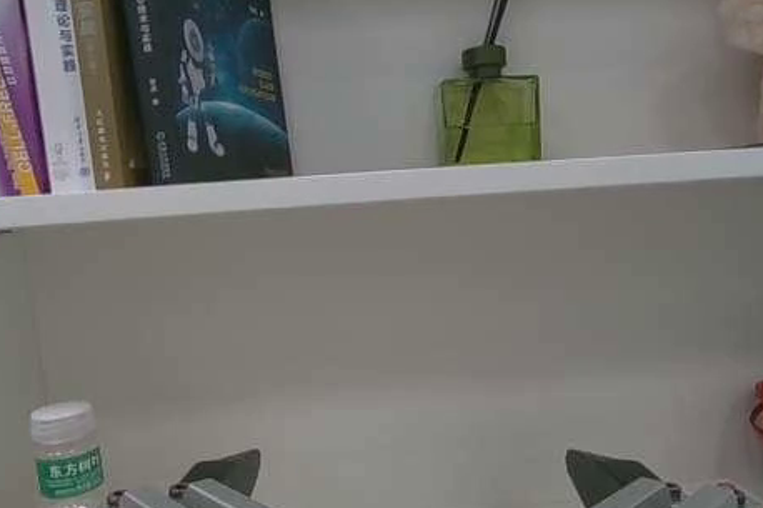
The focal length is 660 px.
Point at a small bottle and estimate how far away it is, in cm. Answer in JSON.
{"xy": [490, 110], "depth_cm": 59.8}
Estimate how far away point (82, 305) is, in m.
0.632
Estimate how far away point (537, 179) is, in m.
0.406
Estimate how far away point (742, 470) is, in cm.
71.2
